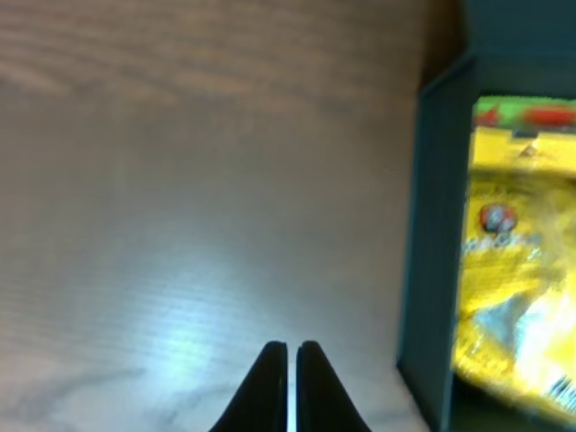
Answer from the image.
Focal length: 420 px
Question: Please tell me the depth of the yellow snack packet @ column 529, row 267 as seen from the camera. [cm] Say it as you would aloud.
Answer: Twenty centimetres.

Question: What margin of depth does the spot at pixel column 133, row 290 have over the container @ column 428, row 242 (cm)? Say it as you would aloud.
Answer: Four centimetres.

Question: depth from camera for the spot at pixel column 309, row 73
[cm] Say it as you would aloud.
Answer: Twenty-six centimetres.

